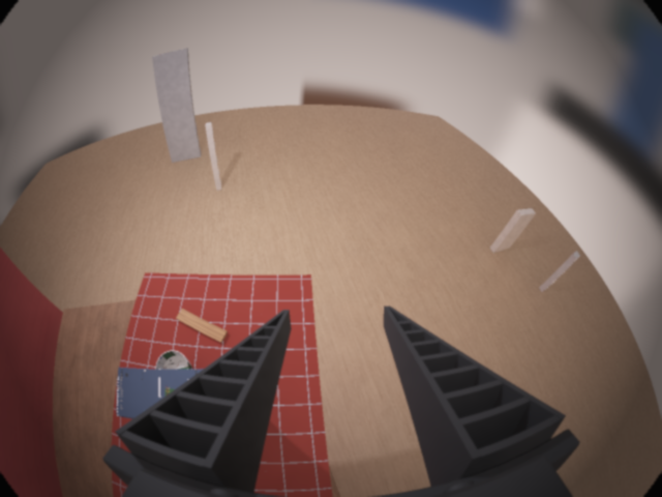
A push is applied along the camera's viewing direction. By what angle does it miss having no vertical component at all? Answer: 49 degrees.
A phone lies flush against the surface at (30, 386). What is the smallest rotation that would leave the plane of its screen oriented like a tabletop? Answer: 90 degrees.
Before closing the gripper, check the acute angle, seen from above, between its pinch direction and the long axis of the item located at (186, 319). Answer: 18 degrees.
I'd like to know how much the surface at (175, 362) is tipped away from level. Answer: 1 degree.
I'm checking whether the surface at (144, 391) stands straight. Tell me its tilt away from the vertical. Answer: 90 degrees.
